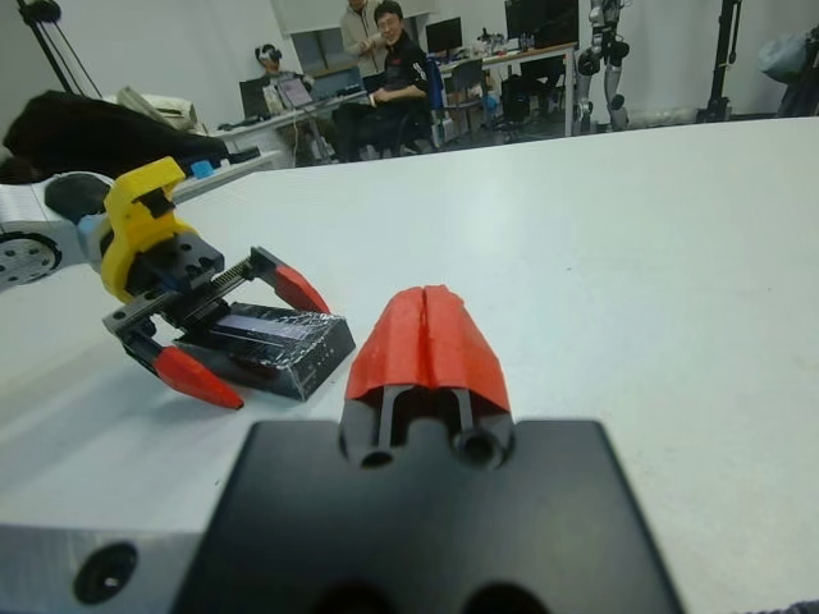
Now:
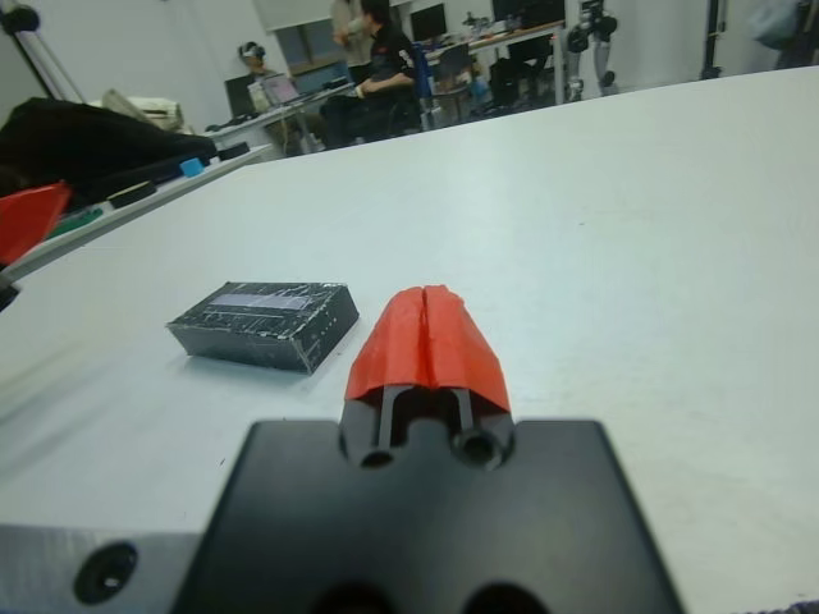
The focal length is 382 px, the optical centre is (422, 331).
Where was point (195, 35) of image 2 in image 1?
[213, 34]
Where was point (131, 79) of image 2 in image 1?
[147, 74]
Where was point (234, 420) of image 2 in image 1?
[231, 443]
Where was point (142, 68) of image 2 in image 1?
[159, 64]
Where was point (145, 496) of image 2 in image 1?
[144, 513]
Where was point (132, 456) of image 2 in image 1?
[133, 471]
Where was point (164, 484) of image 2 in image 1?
[163, 502]
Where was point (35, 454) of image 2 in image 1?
[40, 461]
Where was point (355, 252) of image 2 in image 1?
[355, 278]
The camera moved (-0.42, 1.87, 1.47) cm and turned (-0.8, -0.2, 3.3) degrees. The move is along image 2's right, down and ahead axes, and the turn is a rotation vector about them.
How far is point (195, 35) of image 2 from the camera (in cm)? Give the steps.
In image 1: (213, 34)
Lens distortion: small
With the camera's turn undone = (213, 34) rotated by (0.8, 0.2, -3.3) degrees = (195, 39)
Disparity in y = 39 - 35 = 4 px, too small to triangulate
Estimated depth ~ 273.5 cm
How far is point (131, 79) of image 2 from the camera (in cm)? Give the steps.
In image 1: (147, 74)
Lens distortion: small
With the camera's turn undone = (147, 74) rotated by (0.8, 0.2, -3.3) degrees = (132, 83)
Disparity in y = 83 - 79 = 4 px, too small to triangulate
Estimated depth ~ 244.7 cm
